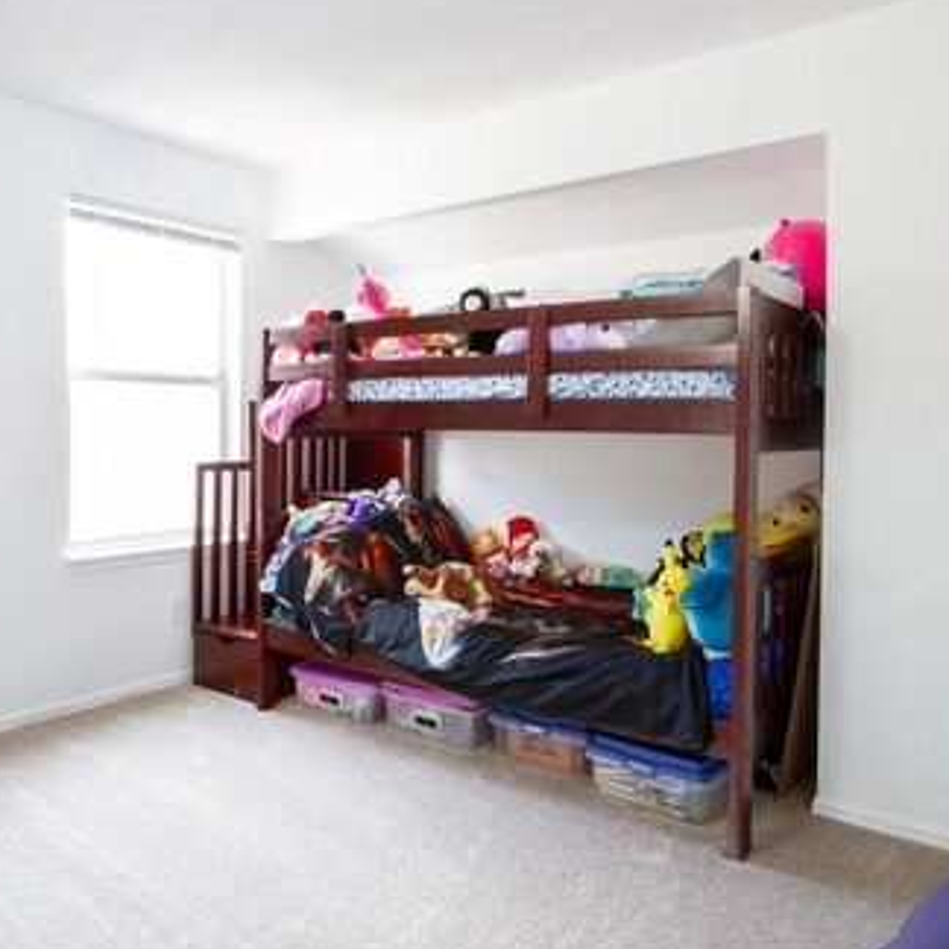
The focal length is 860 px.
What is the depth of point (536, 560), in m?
3.650
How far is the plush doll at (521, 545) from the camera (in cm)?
375.3
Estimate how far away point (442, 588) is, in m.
3.332
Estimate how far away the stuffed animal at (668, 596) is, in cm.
265.2
